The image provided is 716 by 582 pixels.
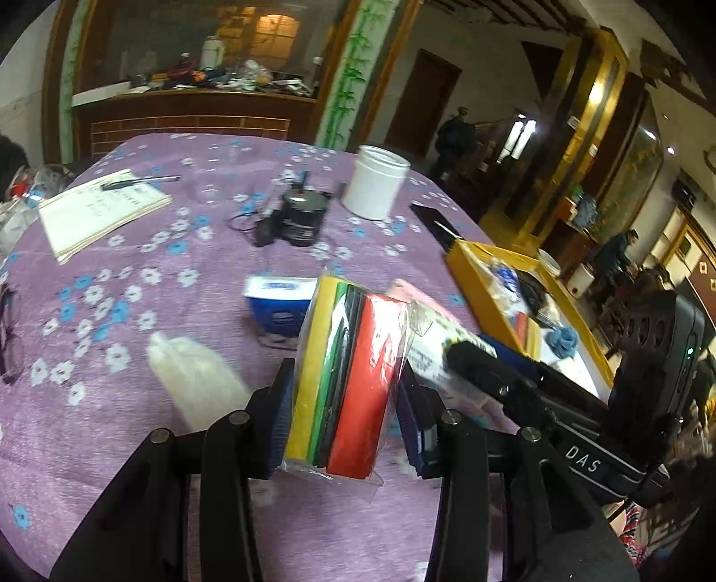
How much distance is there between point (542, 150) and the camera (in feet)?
4.984

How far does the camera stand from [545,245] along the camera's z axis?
2.231 metres

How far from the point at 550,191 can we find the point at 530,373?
7.328 feet

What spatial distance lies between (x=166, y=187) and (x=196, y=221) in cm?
12.2

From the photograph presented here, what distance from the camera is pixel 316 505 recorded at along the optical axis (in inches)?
5.57

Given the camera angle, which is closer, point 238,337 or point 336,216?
point 238,337

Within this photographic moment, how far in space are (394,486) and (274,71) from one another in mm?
1424

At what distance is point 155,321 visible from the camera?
0.202 metres

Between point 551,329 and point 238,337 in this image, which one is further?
point 551,329

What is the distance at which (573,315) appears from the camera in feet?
1.198

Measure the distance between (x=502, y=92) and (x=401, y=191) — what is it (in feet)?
17.009

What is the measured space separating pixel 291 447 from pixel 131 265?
0.264 meters

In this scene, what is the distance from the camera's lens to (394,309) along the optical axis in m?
0.115

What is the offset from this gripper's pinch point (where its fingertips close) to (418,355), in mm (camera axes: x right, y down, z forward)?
(39, -3, 5)

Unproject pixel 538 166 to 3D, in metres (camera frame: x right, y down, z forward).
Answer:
(1.527, -0.998, 1.597)

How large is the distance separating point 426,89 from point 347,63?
4.078 metres

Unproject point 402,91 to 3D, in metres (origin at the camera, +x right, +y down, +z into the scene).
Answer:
(1.021, -3.522, 3.797)

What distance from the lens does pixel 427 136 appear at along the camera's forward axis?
446.5 centimetres

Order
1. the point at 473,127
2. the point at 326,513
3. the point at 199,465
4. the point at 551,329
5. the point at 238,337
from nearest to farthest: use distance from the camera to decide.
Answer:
the point at 199,465 → the point at 326,513 → the point at 238,337 → the point at 551,329 → the point at 473,127

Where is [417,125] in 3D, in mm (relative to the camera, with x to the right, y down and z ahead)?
(1366, -3112, 4309)

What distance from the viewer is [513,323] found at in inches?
13.06

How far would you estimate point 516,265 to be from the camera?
44.7 cm

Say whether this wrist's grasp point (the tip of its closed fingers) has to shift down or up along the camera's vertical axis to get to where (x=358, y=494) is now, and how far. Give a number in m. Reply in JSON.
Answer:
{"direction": "down", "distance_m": 0.104}

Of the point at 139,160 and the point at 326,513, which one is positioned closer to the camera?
the point at 326,513

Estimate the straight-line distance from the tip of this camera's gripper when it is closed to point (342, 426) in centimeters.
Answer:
3.7

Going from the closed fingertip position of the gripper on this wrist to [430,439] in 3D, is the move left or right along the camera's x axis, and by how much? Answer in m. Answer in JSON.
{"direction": "right", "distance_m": 0.025}

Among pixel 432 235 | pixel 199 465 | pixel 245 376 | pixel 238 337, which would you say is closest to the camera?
pixel 199 465
